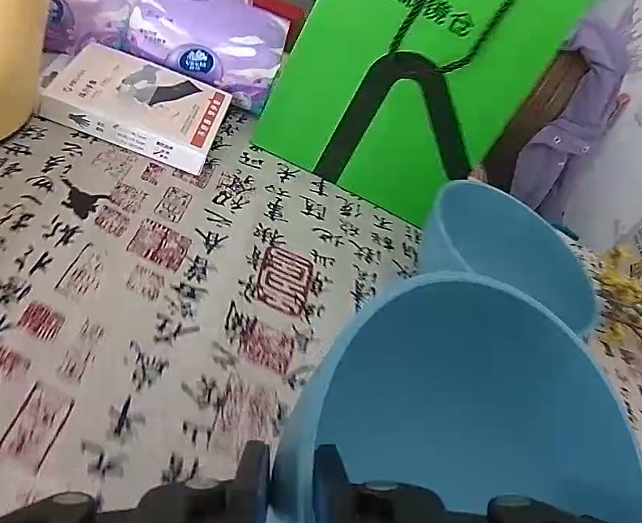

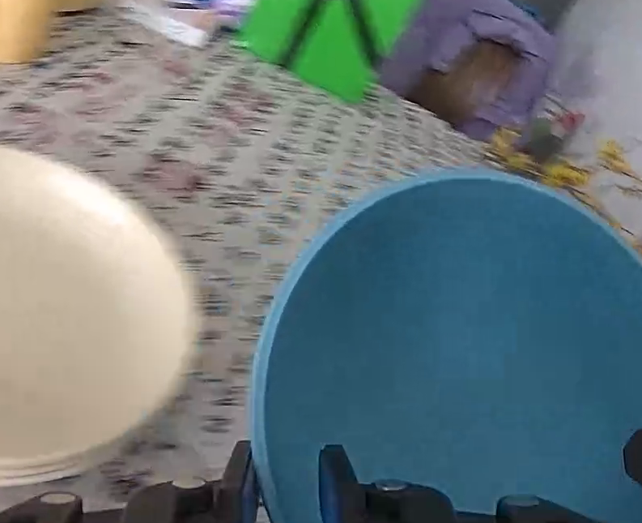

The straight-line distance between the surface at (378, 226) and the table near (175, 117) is 37 cm.
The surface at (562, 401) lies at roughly 21 cm from the camera.
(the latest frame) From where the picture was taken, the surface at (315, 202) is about 51 cm away.
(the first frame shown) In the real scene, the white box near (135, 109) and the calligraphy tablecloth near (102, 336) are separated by 19 cm, point to point.
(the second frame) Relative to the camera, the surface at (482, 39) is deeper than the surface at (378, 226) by 112 cm.
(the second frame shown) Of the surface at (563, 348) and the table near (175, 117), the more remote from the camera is the table near (175, 117).
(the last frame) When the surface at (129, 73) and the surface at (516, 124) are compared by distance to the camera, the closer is the surface at (129, 73).
